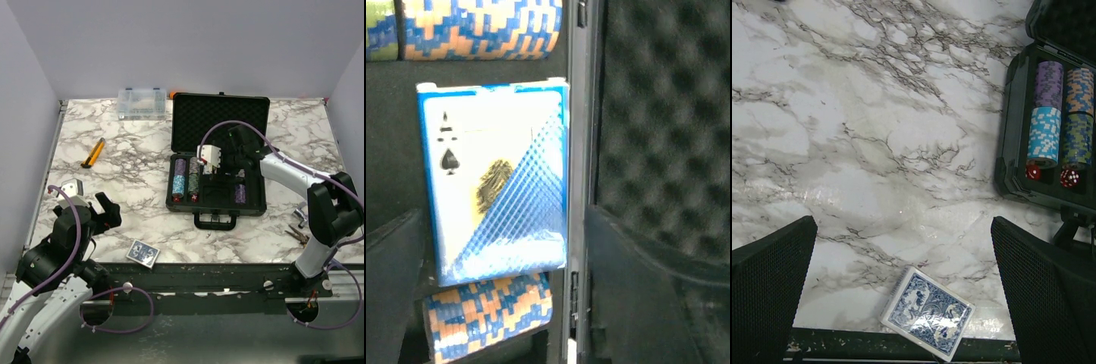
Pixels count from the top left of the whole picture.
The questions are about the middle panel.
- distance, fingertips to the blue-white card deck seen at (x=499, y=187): 0.5 inches
